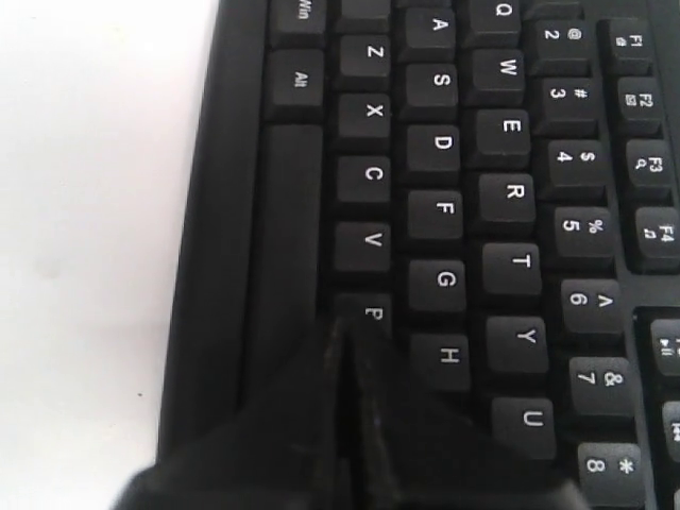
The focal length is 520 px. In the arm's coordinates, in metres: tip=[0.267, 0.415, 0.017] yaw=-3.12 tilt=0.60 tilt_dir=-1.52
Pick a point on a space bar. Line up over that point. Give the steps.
Space bar: pixel (292, 211)
Spot straight below the gripper: (345, 379)
Error right in the image ≈ -0.015 m
Error up in the image ≈ 0.043 m
Image right, in the arm's axes = (cos(yaw), sin(yaw)) = (cos(-3.12), sin(-3.12)) = (-1.000, -0.022)
Image up, in the arm's axes = (-sin(yaw), cos(yaw)) = (0.022, -1.000)
Move = error right × image right + error up × image up = -0.015 × (-1.000, -0.022) + 0.043 × (0.022, -1.000) = (0.016, -0.043) m
Goal = tip + move = (0.267, 0.415) + (0.016, -0.043) = (0.283, 0.372) m
Length of the move = √(0.016² + (-0.043)²) = 0.046 m
Lined up already (within 0.02 m)? 0.046 ≥ 0.02, so no
